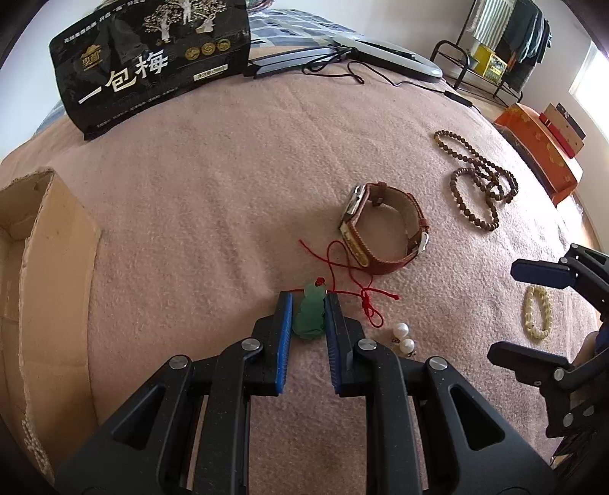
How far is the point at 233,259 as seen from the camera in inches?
4.95

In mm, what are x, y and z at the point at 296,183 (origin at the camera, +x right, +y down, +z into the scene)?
(-6, -39, 157)

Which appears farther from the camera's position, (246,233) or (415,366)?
(246,233)

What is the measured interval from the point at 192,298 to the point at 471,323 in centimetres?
17.5

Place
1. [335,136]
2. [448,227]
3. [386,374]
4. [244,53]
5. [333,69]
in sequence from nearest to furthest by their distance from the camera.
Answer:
1. [386,374]
2. [448,227]
3. [335,136]
4. [244,53]
5. [333,69]

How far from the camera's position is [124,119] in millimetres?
183

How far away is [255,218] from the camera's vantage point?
0.460 feet

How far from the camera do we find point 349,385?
0.065m

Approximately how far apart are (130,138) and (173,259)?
15.4cm

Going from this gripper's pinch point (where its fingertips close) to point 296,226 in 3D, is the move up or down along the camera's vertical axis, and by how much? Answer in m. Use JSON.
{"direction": "up", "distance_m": 0.043}

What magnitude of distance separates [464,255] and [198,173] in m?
0.205

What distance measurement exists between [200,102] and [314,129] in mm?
129

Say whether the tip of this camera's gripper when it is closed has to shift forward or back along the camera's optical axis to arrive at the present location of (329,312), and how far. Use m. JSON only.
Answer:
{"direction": "back", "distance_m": 0.030}

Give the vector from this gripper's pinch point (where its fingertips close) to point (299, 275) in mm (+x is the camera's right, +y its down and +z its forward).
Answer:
(-3, -16, -4)

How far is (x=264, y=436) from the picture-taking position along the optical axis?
0.083 metres

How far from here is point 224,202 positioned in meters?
0.143

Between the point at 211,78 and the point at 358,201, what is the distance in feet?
0.807

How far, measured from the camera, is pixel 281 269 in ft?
0.417

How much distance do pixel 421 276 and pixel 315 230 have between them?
0.074 m

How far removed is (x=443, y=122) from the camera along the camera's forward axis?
0.251 m

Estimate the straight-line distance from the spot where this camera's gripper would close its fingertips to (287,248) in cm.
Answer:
3.2

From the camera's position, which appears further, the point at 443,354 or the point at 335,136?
the point at 335,136

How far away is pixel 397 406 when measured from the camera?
0.049 m

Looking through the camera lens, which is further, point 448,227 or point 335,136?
point 335,136

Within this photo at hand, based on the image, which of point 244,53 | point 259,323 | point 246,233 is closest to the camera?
point 259,323

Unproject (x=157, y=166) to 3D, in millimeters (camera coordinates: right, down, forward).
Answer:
(-117, -58, 152)

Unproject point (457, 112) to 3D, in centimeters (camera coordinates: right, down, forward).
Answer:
(25.3, -21.2, 28.7)
